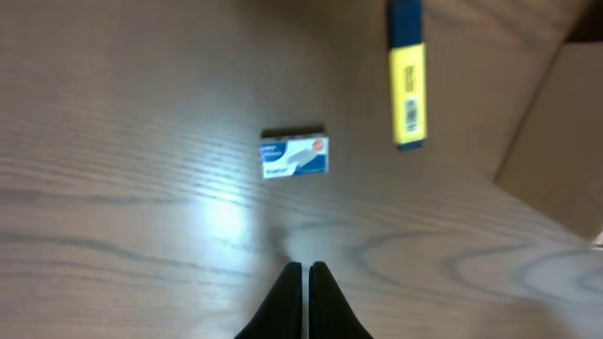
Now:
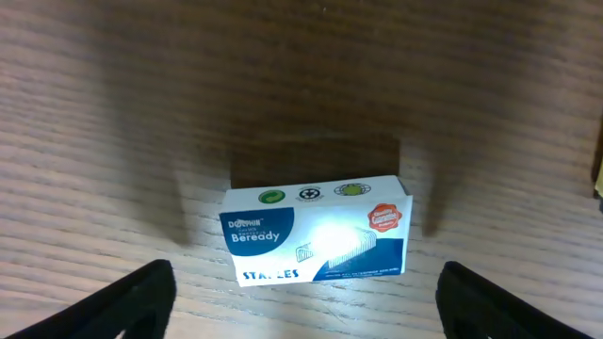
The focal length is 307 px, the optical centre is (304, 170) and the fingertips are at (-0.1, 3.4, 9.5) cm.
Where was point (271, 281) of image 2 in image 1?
[277, 174]
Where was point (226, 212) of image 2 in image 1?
[262, 144]
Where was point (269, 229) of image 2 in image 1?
[278, 150]
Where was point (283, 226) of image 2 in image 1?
[283, 149]
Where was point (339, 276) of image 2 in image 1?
[302, 172]
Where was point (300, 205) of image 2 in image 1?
[289, 140]
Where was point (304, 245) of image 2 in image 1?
[290, 157]
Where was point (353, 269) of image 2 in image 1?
[308, 168]
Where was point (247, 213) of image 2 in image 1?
[270, 144]
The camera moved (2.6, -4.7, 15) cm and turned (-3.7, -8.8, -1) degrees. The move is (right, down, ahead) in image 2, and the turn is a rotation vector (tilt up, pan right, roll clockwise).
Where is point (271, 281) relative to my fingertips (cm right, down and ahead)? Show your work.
In image 1: (277, 174)
Lens distortion: small
Without the rotation = (277, 174) rotated by (3.7, 8.8, 1) degrees = (324, 154)
Parallax in y = 154 - 281 = -127 px
Pixels from centre = 154 - 170 = -16 px
Depth = (focal length · move down - pixels from centre · move ahead) / parallax = (307 · (-4.7) - (-16) · 15) / (-127) = (-1442.9 - (-240)) / (-127) = -1202.9 / (-127) = 9.5 cm
Right of the camera = (x - centre x) · depth / focal length = (271 - 304) · 9.5 / 307 = -1.0 cm
Down from the camera = (y - centre y) · depth / focal length = (281 - 170) · 9.5 / 307 = 3.4 cm
From the fingertips = (right, down, depth) - fingertips = (-1.0, 3.4, 9.5) - (-0.1, 3.4, 9.5) = (-0.9, 0.0, 0.0) cm
Between the fingers? yes
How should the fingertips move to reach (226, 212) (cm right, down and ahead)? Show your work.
In image 1: (262, 144)
Lens distortion: small
Without the rotation = (262, 144) rotated by (3.7, 8.8, 1) degrees = (310, 124)
Parallax in y = 124 - 212 = -88 px
Pixels from centre = 124 - 170 = -46 px
Depth = (focal length · move down - pixels from centre · move ahead) / parallax = (307 · (-4.7) - (-46) · 15) / (-88) = (-1442.9 - (-690)) / (-88) = -752.9 / (-88) = 8.6 cm
Right of the camera = (x - centre x) · depth / focal length = (226 - 304) · 8.6 / 307 = -2.2 cm
Down from the camera = (y - centre y) · depth / focal length = (212 - 170) · 8.6 / 307 = 1.2 cm
From the fingertips = (right, down, depth) - fingertips = (-2.2, 1.2, 8.6) - (-0.1, 3.4, 9.5) = (-2.1, -2.2, -0.9) cm
Between the fingers? no
